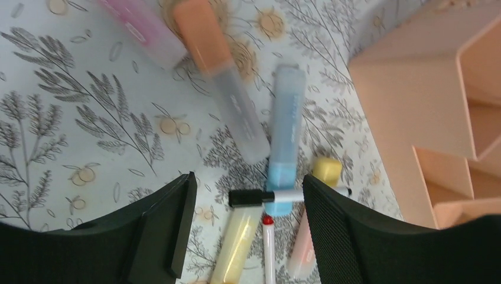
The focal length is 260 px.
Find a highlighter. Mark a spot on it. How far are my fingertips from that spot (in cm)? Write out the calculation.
Where the fingertips would meet: at (248, 176), depth ~ 14.9 cm
Highlighter: at (202, 35), depth ~ 15.9 cm
Ahead = object depth - fingertip depth = 15.9 - 14.9 = 1.0 cm
Right of the fingertips ~ -2.8 cm
Down from the fingertips ~ -8.7 cm
Distance = sqrt(ahead**2 + right**2 + down**2) = sqrt(1.0**2 + (-2.8)**2 + (-8.7)**2) = 9.2 cm
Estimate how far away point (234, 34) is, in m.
0.181
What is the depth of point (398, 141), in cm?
22.9
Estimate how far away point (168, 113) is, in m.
0.175
